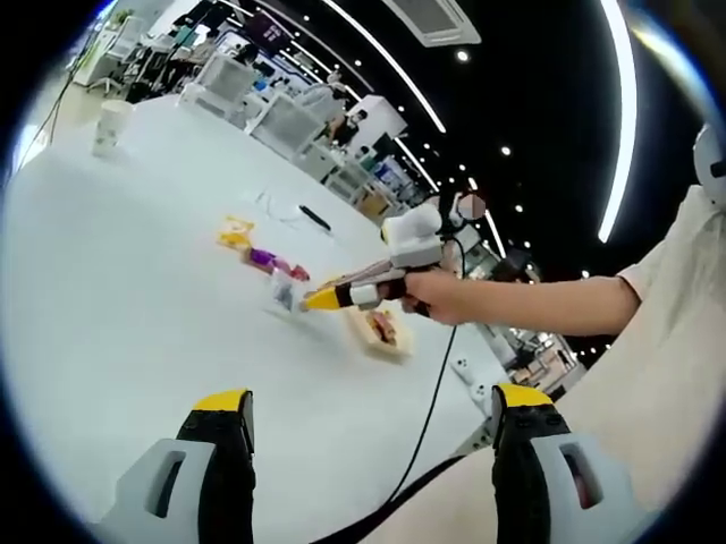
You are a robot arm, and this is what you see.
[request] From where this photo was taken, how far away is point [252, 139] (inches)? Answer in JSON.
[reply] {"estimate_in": 31.7}
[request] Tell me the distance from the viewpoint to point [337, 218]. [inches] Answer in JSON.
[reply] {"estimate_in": 35.9}
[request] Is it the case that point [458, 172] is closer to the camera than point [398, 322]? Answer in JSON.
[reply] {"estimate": false}
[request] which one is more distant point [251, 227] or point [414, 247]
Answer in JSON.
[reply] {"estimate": "point [251, 227]"}
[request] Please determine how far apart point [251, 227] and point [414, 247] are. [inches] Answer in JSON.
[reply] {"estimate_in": 11.0}
